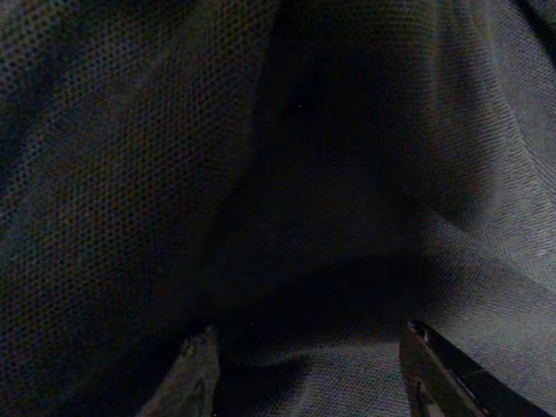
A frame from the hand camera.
In this image, the depth of point (192, 167) is roughly 7 cm.
Point (280, 244) lies at roughly 9 cm from the camera.
The actual distance between point (304, 210) and point (295, 368) is close to 4 cm.
distance from point (375, 72) to point (33, 196) is roughly 7 cm
From the viewpoint of this photo, point (33, 196) is 7 cm away.
The depth of point (304, 210) minus the depth of point (119, 199) comes out to 2 cm.
